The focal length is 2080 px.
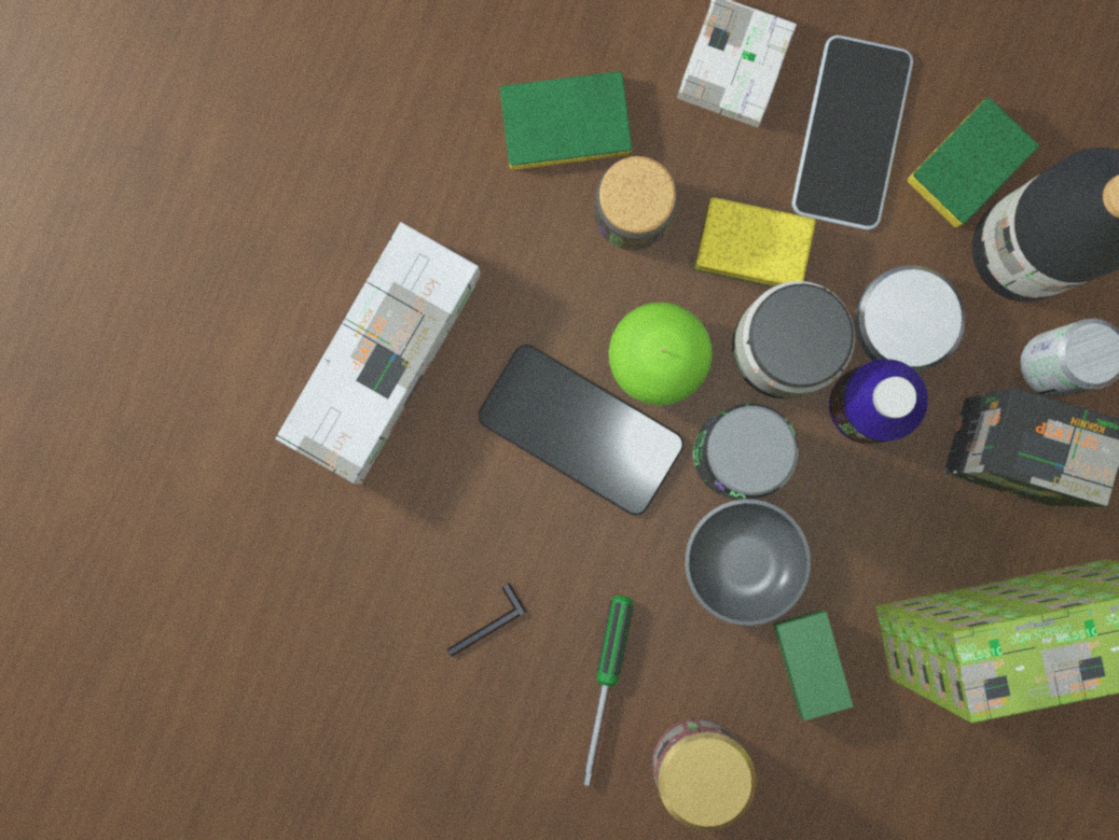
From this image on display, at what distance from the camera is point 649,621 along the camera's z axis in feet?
5.52

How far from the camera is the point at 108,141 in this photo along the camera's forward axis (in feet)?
5.56

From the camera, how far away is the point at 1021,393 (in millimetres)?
1513

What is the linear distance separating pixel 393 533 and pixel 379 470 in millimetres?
52

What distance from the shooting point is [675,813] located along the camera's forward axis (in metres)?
1.57

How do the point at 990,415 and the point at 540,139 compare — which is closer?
the point at 990,415

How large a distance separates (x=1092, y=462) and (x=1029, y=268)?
6.02 inches

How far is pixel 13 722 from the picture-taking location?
5.507ft

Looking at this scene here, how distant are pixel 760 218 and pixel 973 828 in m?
0.52

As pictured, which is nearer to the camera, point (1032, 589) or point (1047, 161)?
point (1032, 589)

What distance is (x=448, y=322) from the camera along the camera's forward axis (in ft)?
5.38

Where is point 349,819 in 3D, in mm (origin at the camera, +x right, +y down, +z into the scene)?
(-170, 322, 1677)

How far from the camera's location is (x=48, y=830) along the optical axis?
167.6cm

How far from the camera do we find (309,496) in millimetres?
1686

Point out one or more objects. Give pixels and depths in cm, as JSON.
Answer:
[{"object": "jar", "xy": [635, 203], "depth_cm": 158.8}, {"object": "phone", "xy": [581, 429], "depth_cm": 168.0}]

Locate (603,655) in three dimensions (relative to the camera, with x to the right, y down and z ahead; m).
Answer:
(0.036, 0.189, 1.667)

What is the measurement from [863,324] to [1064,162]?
25.1 cm
